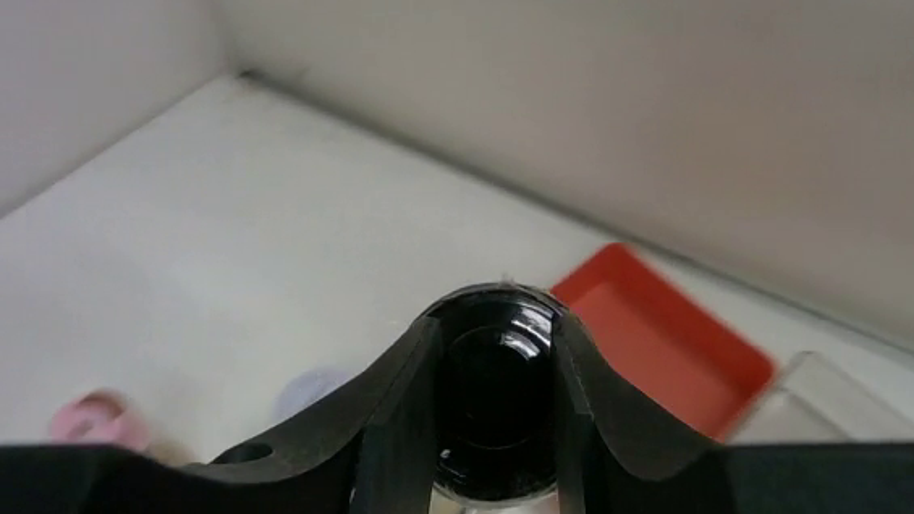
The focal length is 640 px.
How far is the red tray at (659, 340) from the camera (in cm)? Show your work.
True span ≈ 18.7 cm
Edge pixels: (573, 271), (747, 407)
Span in the image = √((747 − 573)² + (407 − 271)²) = 221 px
Depth = focal length × true span ÷ span in the image = 640 × 18.7 ÷ 221 = 54.2 cm
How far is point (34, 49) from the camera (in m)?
0.625
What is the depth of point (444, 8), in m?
0.611
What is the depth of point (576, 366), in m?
0.107
